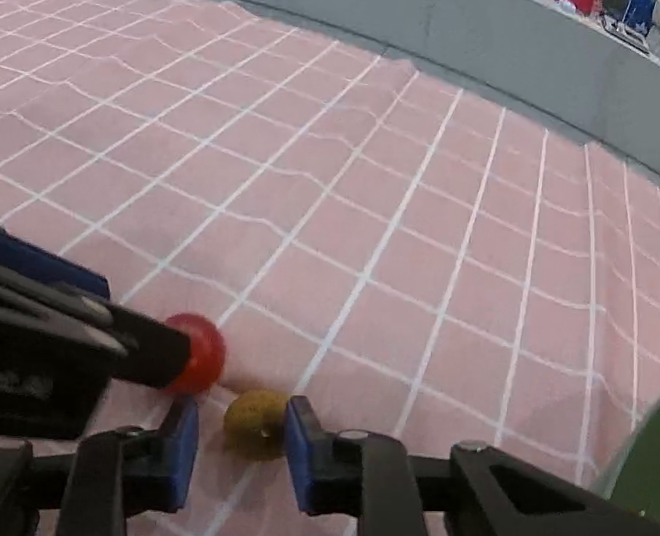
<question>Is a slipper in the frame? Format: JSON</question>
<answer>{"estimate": false}</answer>
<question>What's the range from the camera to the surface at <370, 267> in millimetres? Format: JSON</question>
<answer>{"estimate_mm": 257}</answer>
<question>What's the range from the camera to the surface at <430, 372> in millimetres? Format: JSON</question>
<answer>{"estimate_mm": 220}</answer>
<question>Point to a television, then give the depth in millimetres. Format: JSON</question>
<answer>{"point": null, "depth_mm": null}</answer>
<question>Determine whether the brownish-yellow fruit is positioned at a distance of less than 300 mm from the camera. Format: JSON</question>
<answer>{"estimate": true}</answer>
